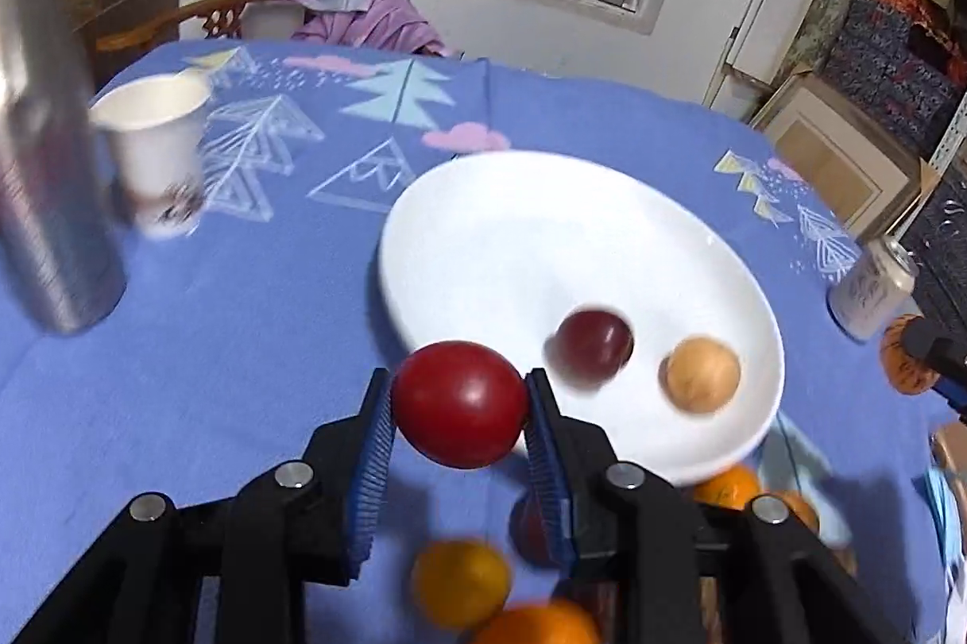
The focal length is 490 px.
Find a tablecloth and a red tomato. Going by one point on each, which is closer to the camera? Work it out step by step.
Tablecloth: at (187, 375), depth ≈ 20.7 cm
Red tomato: at (460, 403), depth ≈ 10.2 cm
Comparison: 10.2 < 20.7
Answer: red tomato
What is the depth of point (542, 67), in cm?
134.8
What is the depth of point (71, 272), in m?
0.184
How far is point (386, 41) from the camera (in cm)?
89.3
